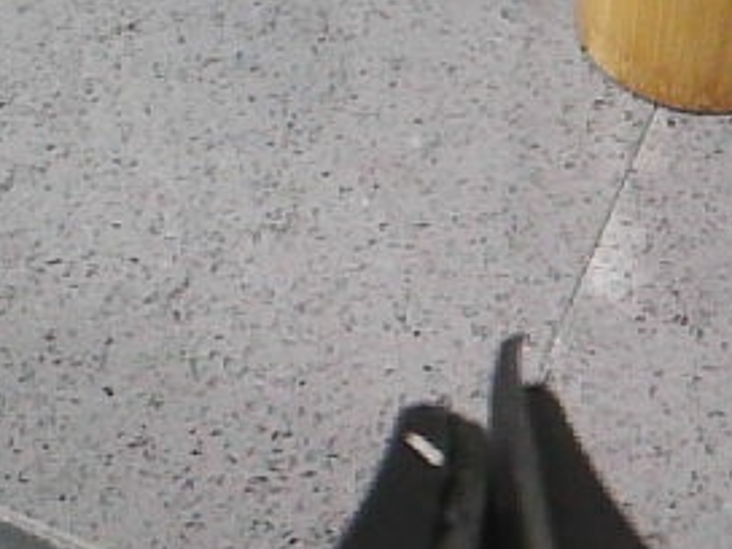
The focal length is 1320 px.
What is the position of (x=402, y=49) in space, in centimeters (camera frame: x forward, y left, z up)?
(41.1, -1.1, 7.0)

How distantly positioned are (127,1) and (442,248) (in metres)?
0.142

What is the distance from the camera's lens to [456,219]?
37.6 cm

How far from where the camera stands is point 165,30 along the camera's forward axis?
0.423 metres

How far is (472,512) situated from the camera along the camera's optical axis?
0.311 feet

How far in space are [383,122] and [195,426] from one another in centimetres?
10.8

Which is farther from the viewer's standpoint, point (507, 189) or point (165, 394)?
point (507, 189)

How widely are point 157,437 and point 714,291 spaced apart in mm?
152

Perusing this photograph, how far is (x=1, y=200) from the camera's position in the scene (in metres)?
0.394

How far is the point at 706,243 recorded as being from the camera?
0.365 meters

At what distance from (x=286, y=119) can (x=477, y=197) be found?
0.065 m

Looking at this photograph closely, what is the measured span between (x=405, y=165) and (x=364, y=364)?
0.066 metres

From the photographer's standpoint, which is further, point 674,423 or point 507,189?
point 507,189

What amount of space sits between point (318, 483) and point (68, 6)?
18.7 cm

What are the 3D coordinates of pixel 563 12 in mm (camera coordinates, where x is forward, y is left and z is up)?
(414, -63, 84)

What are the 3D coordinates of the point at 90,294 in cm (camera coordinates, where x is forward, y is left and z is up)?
(37.5, 7.6, -0.5)

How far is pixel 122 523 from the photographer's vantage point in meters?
0.339

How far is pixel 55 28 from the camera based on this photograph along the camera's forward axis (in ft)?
1.404

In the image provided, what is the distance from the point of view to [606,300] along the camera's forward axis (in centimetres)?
35.9

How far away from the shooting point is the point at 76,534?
13.32 inches
